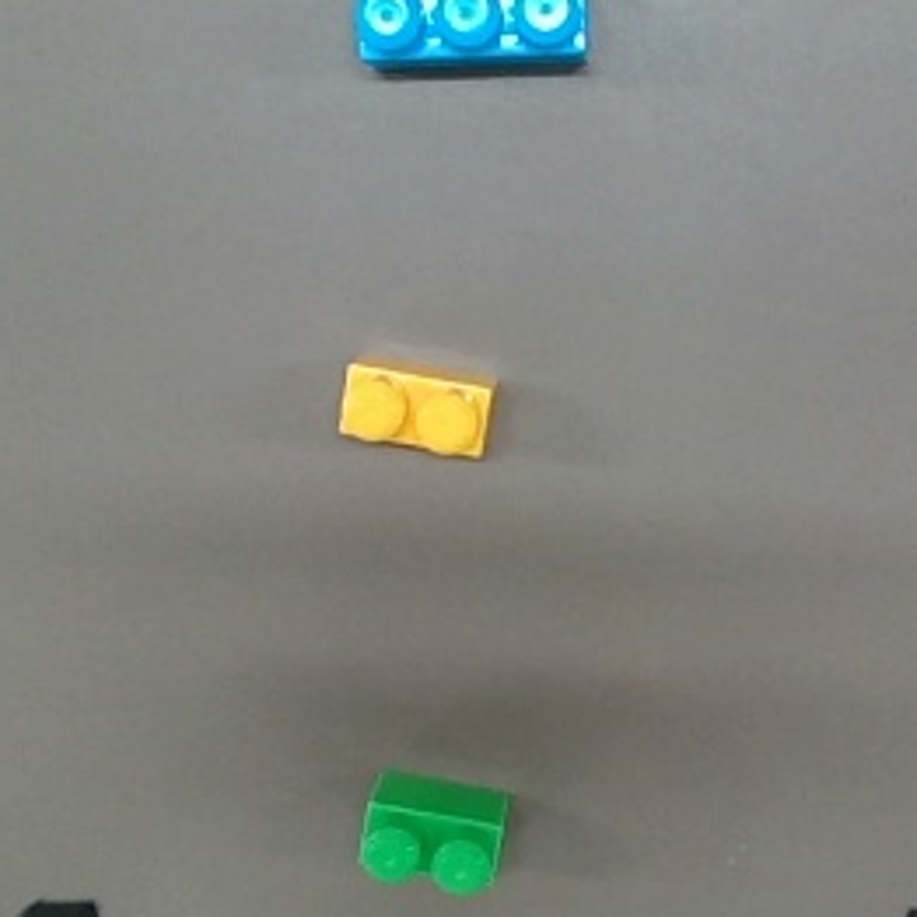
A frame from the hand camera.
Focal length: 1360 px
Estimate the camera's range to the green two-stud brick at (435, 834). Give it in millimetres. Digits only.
613

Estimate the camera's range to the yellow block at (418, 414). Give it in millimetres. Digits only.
576

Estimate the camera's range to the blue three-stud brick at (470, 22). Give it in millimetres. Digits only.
547

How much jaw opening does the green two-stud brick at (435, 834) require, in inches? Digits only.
2.4

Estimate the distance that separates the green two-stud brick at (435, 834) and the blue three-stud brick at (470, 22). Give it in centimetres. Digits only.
35.5

